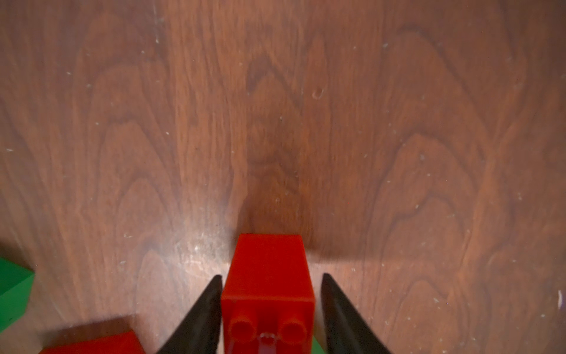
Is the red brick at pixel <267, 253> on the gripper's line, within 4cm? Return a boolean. True
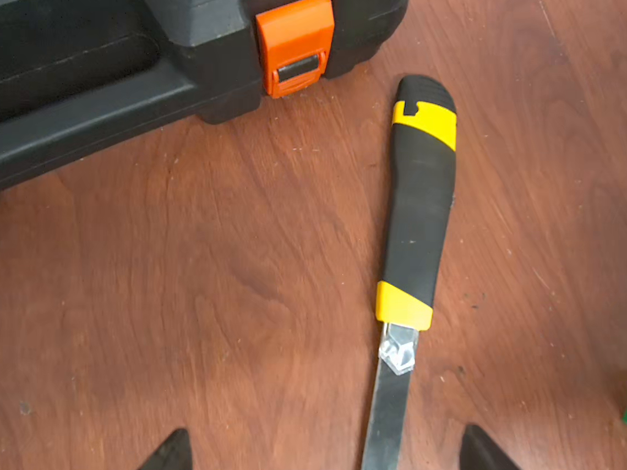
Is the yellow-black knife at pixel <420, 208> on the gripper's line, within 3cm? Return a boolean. False
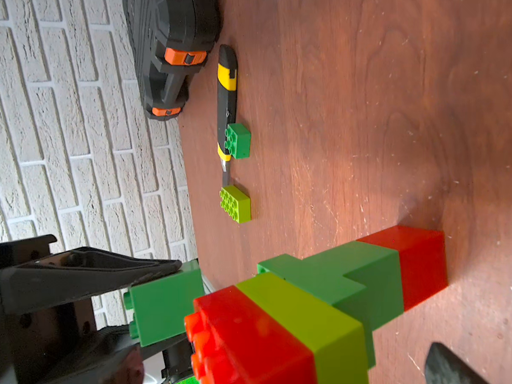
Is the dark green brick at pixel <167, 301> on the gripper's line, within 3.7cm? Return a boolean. False
